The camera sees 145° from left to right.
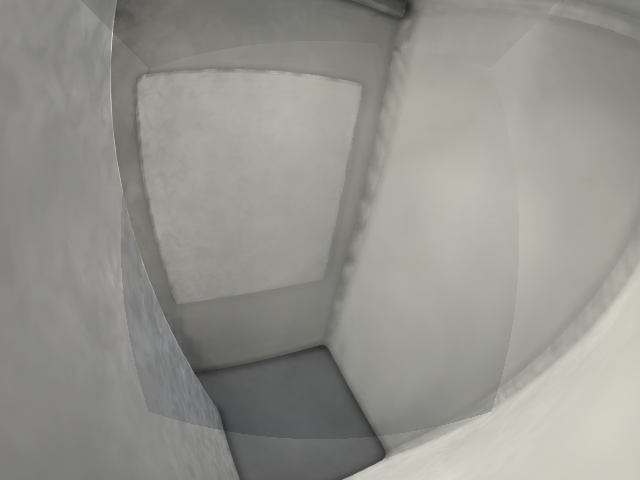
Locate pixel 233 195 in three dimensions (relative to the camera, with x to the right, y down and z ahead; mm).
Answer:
(-175, -90, 489)

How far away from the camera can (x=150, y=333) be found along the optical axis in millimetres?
275

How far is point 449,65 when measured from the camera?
13.35 inches

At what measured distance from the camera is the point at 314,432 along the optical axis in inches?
27.77

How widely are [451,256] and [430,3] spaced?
0.510 m

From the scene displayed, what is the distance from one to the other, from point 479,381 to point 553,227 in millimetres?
309

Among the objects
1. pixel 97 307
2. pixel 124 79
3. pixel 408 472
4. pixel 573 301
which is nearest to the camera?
pixel 97 307

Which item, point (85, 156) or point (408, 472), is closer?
point (85, 156)

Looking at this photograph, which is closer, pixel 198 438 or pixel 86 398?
pixel 86 398

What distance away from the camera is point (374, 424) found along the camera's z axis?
720mm

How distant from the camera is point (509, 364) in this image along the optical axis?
0.306 meters

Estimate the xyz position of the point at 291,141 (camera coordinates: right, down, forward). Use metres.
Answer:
(-0.056, -0.194, 0.472)

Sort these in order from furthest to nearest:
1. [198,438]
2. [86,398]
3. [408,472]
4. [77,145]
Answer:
[198,438] → [408,472] → [77,145] → [86,398]

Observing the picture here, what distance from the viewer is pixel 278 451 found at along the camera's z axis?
628mm

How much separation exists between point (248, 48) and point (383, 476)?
0.808 m

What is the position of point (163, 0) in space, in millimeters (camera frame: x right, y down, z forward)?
(-252, -385, 218)

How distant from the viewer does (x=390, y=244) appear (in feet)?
1.921

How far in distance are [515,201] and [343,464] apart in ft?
2.932

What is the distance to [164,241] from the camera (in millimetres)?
476

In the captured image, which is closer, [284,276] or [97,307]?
[97,307]

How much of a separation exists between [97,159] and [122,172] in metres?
0.259

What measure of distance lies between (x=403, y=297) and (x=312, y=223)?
281mm

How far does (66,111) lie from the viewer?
0.098 m
